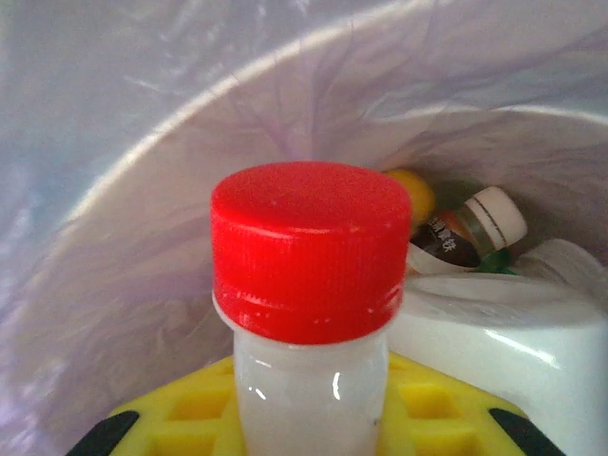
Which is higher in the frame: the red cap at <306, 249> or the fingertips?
The red cap at <306, 249>
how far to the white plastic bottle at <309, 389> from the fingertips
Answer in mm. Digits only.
43
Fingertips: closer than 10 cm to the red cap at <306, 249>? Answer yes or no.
Yes
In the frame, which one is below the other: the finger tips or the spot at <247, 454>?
The spot at <247, 454>
